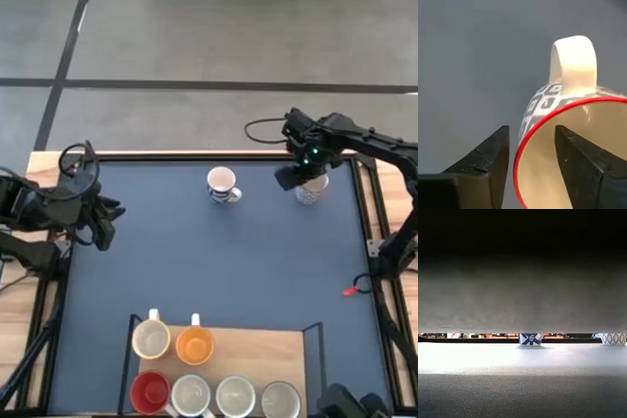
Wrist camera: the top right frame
To grasp the red-rimmed grey-patterned mug at pixel 595,110, the jaws have to slide right.
The three-part move needed to put the fingertips on the handle at pixel 572,55 is 2 cm to the right, 4 cm up and 1 cm forward.
From the viewpoint of this photo, the red-rimmed grey-patterned mug at pixel 595,110 is 13 cm away.
